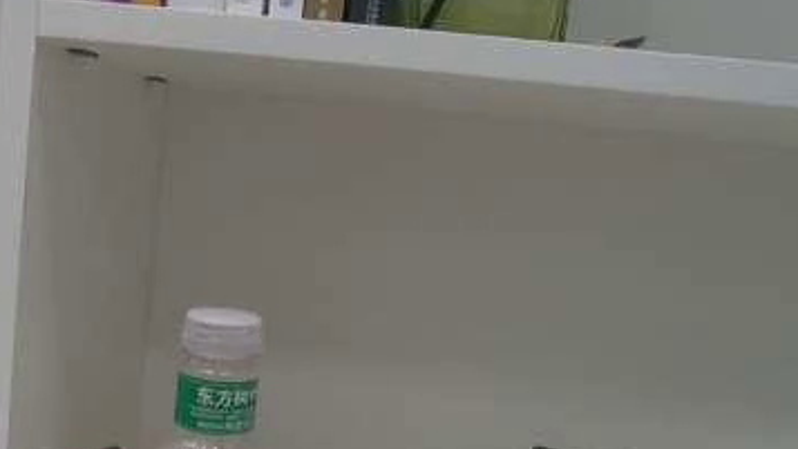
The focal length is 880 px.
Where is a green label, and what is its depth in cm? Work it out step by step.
Pixel: (217, 407)
Edges: (177, 402), (255, 409)
Apparent span = sqrt((255 - 177)^2 + (409 - 402)^2) = 78 px
True span: about 3.8 cm
Depth = focal length * true span / apparent span = 880 * 3.8 / 78 = 42.9 cm
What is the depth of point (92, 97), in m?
0.483
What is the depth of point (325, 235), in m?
0.632
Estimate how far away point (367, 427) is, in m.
0.643
